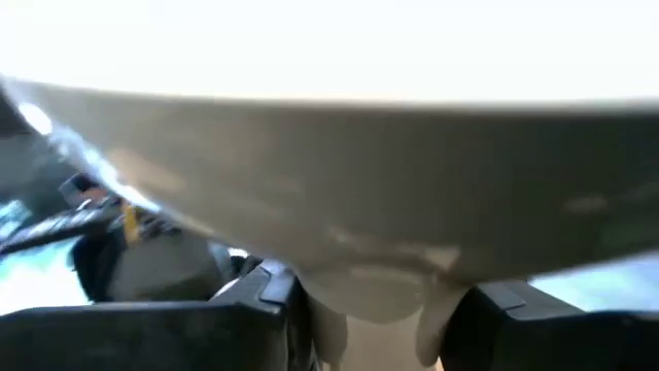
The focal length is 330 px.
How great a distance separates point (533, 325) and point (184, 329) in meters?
0.049

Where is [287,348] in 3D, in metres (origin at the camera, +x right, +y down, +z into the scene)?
(-0.009, 0.031, 0.064)

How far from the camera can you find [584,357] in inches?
1.58

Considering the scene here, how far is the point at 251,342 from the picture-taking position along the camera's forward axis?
0.151 ft

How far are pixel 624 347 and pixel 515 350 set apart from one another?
0.068 ft

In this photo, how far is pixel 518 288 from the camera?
6.6cm

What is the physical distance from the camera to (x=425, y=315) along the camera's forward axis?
0.068m

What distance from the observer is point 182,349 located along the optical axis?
0.121ft

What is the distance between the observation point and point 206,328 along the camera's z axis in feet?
0.118

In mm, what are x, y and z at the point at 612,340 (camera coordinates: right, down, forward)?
(31, 17, 37)

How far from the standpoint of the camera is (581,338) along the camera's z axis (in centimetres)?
4.1

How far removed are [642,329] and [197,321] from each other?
4.7 centimetres

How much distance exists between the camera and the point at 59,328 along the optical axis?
0.120 ft

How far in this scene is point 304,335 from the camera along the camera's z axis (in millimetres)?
77

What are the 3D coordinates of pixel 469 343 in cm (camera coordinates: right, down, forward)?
(2.9, 3.2, 6.9)
